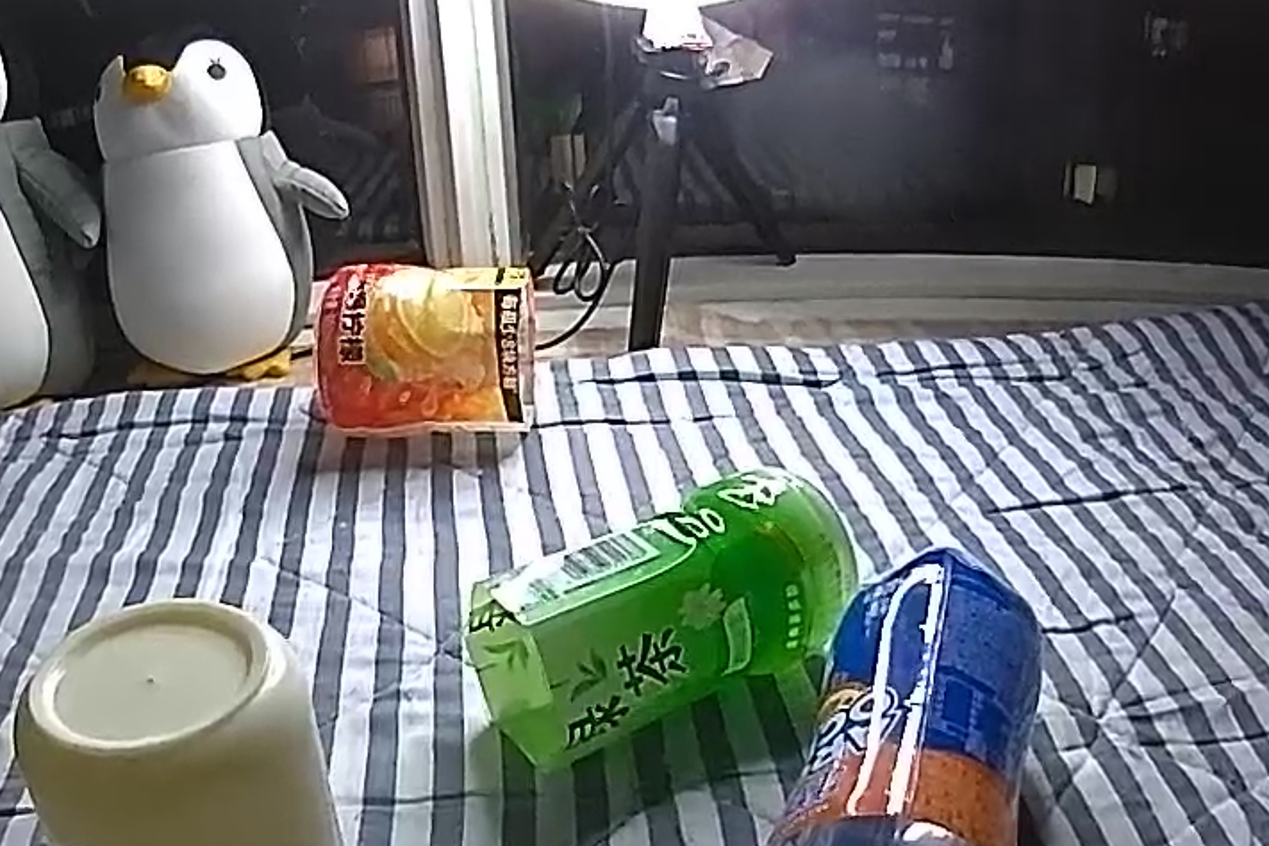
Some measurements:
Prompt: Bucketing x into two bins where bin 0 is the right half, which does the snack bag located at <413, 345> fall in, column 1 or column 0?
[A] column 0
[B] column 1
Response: [B] column 1

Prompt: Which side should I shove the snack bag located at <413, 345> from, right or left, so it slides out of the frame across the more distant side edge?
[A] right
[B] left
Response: [B] left

